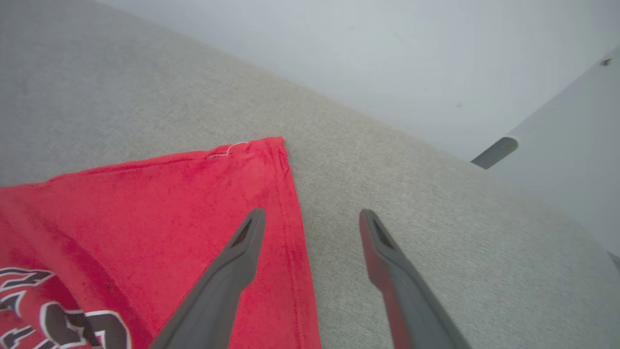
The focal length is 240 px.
Who's closer to the camera, the point at [56, 102] or the point at [375, 52]?

the point at [56, 102]

how far away is the point at [576, 262] from the camera in this shot

26.6 cm

Which is at less depth: the point at [544, 232] or the point at [407, 279]?

the point at [407, 279]

How far is the point at [407, 279] to the point at [173, 80]?

32.9 cm

